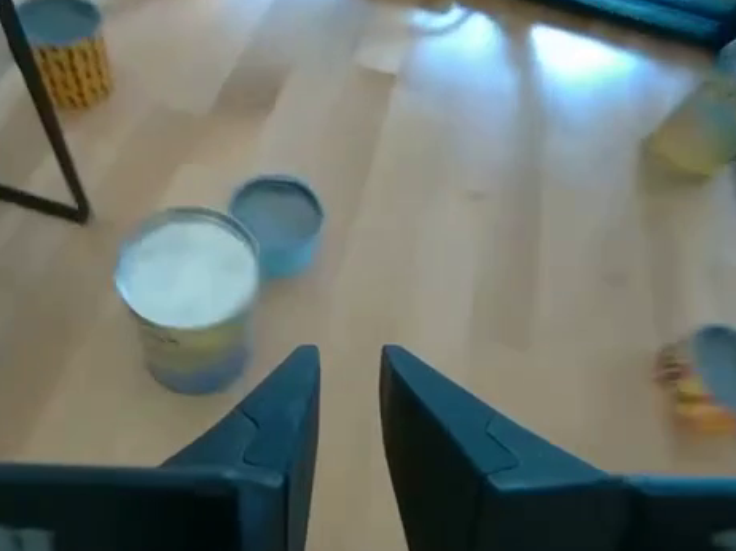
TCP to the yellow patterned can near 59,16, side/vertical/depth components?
left: 192 mm, up: 109 mm, forward: 332 mm

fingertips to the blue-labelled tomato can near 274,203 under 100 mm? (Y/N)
N

